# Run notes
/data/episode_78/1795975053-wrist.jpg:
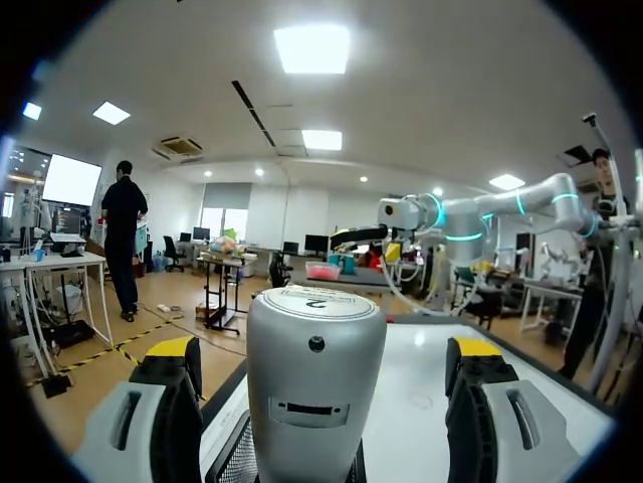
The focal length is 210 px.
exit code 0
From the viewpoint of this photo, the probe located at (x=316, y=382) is 0.05 metres away.
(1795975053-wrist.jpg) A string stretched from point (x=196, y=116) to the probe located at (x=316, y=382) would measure 3.31 metres.
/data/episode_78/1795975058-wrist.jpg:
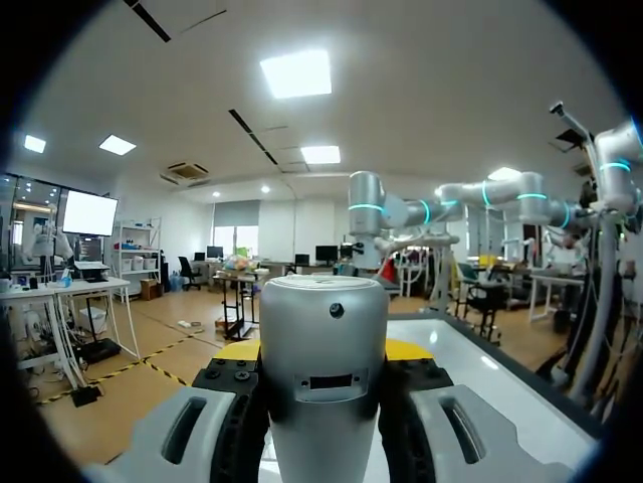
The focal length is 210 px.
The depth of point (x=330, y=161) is 3.51 metres.
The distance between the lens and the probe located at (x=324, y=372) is 0.07 metres.
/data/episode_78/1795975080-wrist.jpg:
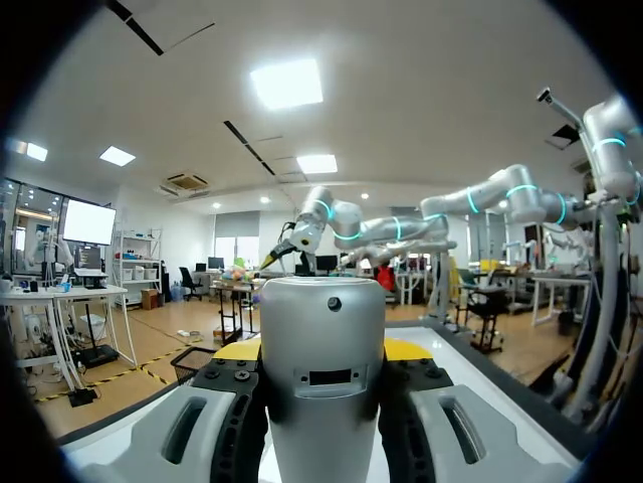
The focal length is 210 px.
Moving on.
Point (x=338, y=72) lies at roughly 1.42 metres from the camera.
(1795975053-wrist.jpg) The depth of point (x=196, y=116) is 2.10 metres.
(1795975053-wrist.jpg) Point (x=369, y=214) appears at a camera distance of 4.73 metres.
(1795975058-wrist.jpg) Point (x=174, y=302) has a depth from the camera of 3.18 metres.
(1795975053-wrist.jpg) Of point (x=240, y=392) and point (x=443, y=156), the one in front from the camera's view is point (x=240, y=392).
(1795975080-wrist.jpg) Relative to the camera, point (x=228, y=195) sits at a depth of 4.26 metres.
